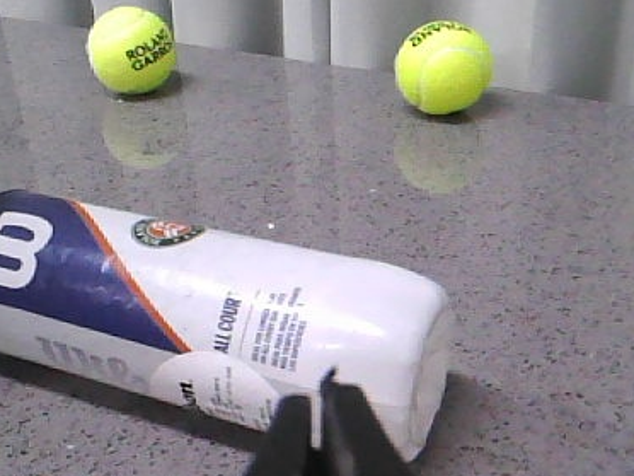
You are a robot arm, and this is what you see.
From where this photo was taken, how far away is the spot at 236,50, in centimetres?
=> 77.1 cm from the camera.
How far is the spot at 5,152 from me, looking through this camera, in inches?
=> I'd estimate 23.1 in.
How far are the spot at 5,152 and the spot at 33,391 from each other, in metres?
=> Close to 0.266 m.
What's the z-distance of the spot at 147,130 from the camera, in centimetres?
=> About 61.5 cm from the camera.
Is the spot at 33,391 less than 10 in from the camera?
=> No
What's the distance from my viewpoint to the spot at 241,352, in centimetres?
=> The depth is 30.3 cm.
